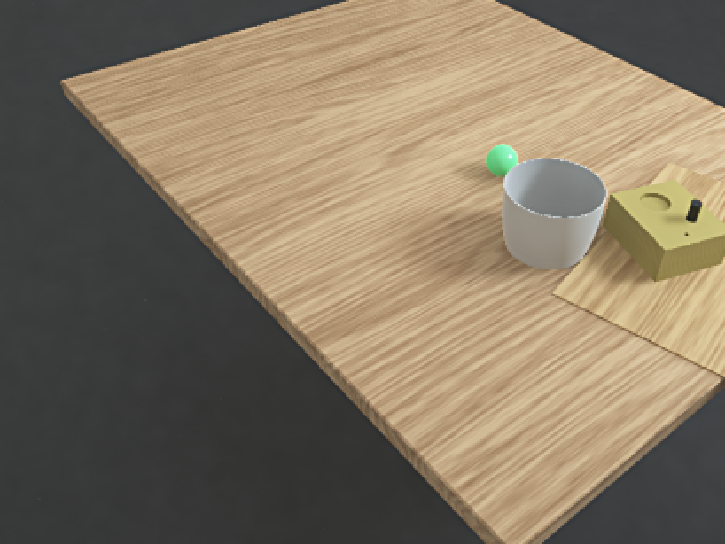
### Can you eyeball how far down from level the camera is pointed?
42 degrees

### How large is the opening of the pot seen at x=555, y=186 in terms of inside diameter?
0.115m

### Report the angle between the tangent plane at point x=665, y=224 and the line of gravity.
90 degrees

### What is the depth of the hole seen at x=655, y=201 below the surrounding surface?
0.006m

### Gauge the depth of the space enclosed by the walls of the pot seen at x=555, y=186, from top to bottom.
0.078m

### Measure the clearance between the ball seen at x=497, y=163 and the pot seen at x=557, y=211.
0.079m

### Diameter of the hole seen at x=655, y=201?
0.037m

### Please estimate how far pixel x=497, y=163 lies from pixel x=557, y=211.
0.110m

